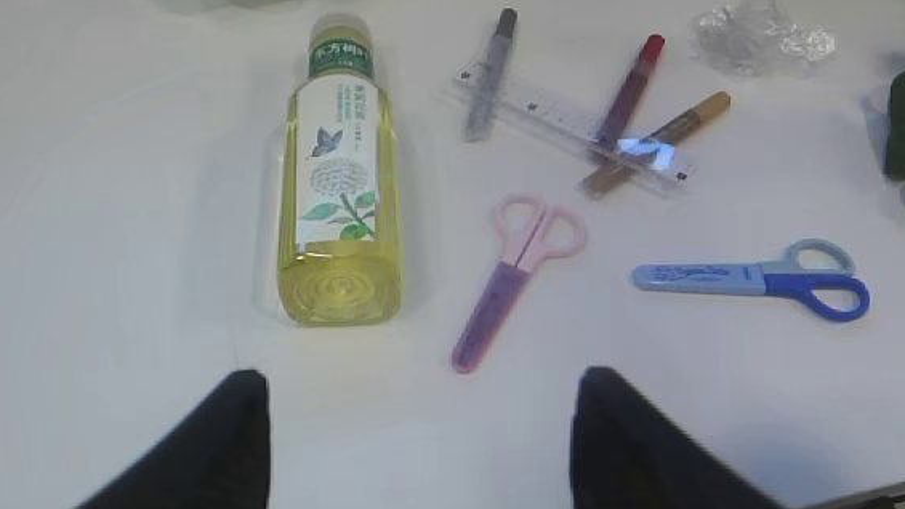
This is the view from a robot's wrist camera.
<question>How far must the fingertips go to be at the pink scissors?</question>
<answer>Approx. 12.9 inches.</answer>
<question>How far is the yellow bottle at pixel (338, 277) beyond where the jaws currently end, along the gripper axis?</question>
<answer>Approx. 9.3 inches.</answer>
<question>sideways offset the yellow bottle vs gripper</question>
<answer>1.4 inches left.</answer>
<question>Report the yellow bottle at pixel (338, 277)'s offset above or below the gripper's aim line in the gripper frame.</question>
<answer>3.3 inches down.</answer>
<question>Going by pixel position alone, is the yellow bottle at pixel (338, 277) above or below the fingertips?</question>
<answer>Above.</answer>
